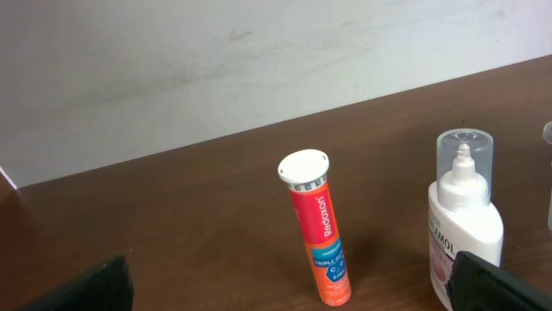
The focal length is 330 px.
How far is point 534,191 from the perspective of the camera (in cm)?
31.5

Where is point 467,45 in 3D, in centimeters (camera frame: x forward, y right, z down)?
(57.8, 35.0, -20.2)

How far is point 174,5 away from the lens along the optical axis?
551mm

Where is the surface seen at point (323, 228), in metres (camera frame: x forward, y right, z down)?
(0.230, 0.034, 0.051)

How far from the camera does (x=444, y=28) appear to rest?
0.566 meters

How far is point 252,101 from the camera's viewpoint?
62.5cm

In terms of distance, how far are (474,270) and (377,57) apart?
56.5 cm

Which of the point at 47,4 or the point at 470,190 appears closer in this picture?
the point at 470,190

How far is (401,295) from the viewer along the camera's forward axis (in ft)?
0.862

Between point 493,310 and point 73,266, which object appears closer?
point 493,310

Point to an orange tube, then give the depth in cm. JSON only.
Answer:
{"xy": [318, 230], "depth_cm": 23.1}

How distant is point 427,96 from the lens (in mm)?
563

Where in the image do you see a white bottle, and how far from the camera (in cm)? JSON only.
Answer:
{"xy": [463, 230], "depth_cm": 19.3}

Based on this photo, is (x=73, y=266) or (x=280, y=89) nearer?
(x=73, y=266)

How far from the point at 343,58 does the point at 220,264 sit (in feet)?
1.370

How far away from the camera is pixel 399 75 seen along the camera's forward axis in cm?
60.4

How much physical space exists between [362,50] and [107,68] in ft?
1.490

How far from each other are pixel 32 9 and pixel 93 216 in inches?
13.94

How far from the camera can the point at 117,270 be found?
9.1cm
